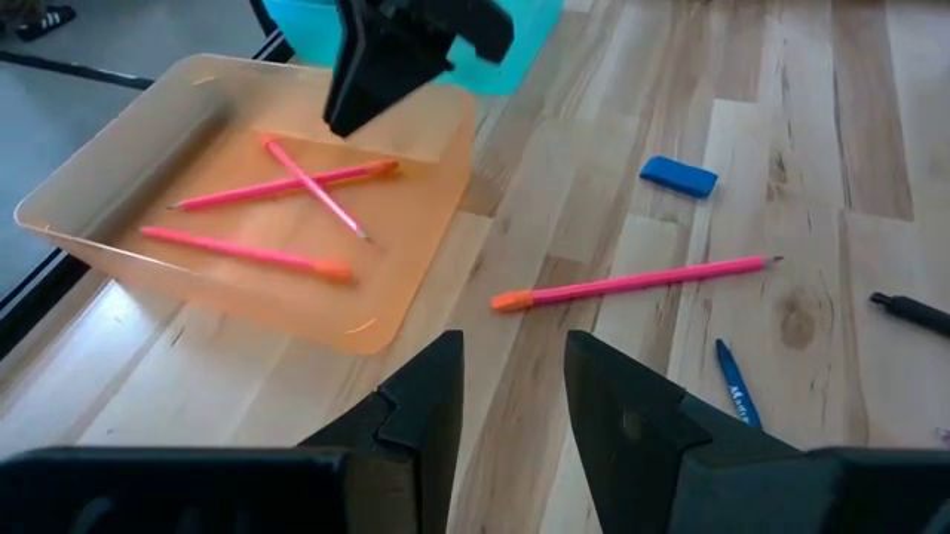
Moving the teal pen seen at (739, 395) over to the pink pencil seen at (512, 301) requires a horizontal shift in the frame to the left.
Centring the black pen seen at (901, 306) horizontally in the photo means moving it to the left.
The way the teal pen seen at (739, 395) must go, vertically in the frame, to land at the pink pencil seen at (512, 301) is up.
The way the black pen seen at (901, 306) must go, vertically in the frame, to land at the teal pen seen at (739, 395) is down.
